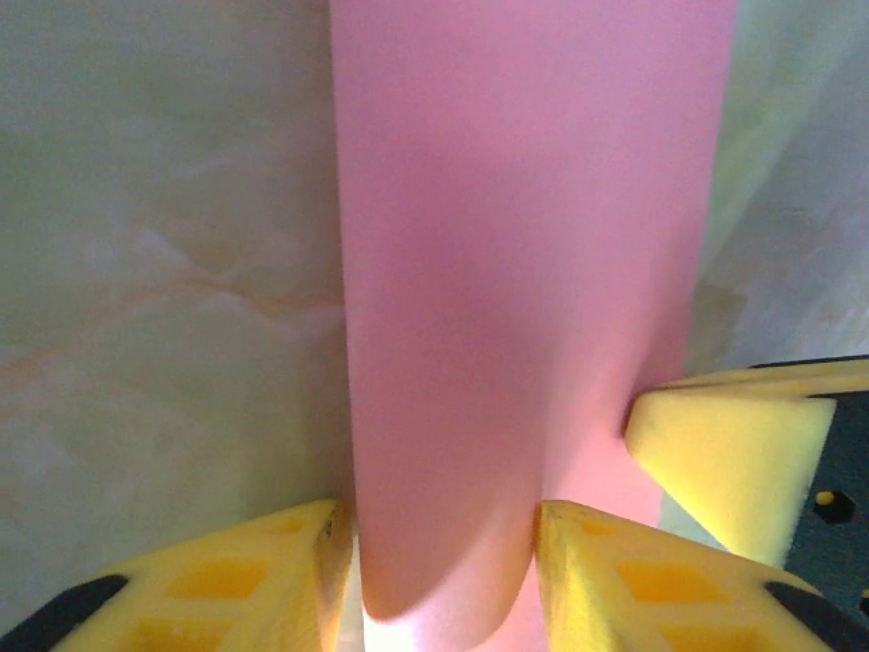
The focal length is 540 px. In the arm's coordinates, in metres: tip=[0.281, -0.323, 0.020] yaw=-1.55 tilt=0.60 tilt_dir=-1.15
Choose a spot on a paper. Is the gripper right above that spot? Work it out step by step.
Paper: pixel (530, 273)
Spot straight below the gripper: (432, 485)
Gap right in the image ≈ 0.020 m
Gap up in the image ≈ 0.037 m
Image right, in the arm's axes = (cos(yaw), sin(yaw)) = (cos(-1.55), sin(-1.55)) = (0.021, -1.000)
Image up, in the arm's axes = (-sin(yaw), cos(yaw)) = (1.000, 0.021)
Move = gap right * image right + gap up * image up = 0.020 * (0.021, -1.000) + 0.037 * (1.000, 0.021) = (0.037, -0.019) m
New position = tip + move = (0.281, -0.323) + (0.037, -0.019) = (0.318, -0.342) m
Distance to move = sqrt(0.037^2 + (-0.019)^2) = 0.042 m
Lined up (within 0.02 m)? 0.042 >= 0.02, so no
